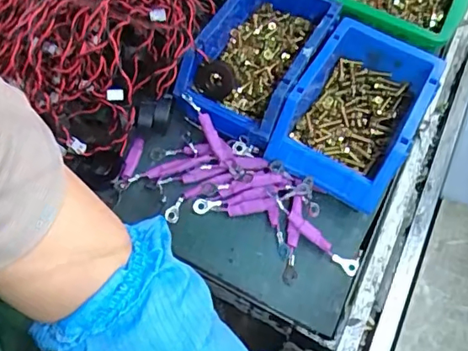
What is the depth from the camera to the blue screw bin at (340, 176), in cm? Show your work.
Edge pixels: (392, 37), (316, 187)
True span across the view ≈ 15.3 cm
Span in the image = √((392 − 316)² + (187 − 37)²) = 168 px
Focal length ≈ 510 px
Depth = focal length × true span ÷ span in the image = 510 × 15.3 ÷ 168 = 46.4 cm
